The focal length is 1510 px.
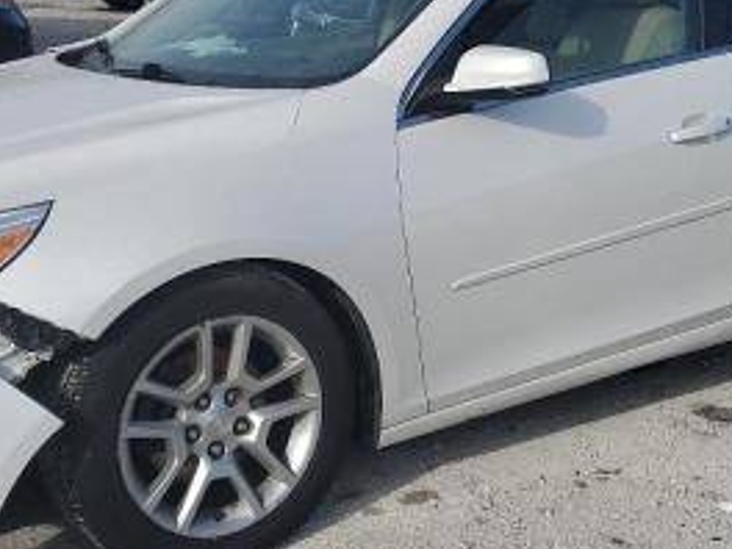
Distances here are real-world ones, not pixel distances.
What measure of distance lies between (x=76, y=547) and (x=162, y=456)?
0.42 meters

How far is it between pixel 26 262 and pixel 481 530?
133cm

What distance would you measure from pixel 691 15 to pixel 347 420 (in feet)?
5.30

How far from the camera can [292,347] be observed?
350cm

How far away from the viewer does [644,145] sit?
405 centimetres

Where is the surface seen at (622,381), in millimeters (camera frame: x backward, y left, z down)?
(-4805, -816, 339)

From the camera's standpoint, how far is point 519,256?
3837 mm

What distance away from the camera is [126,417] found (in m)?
3.26

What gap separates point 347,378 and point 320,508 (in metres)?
0.44

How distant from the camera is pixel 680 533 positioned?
12.4ft

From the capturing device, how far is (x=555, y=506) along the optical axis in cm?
390

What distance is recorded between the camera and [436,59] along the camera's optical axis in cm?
379

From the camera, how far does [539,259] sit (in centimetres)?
388

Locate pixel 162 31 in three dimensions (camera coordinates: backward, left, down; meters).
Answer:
(-4.52, 0.61, -0.73)

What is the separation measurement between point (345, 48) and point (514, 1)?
478mm

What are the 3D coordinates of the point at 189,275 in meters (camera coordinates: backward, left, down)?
(-3.32, 0.39, 0.00)

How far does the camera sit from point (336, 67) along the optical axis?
12.5 feet

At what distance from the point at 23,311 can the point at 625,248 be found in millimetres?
1686
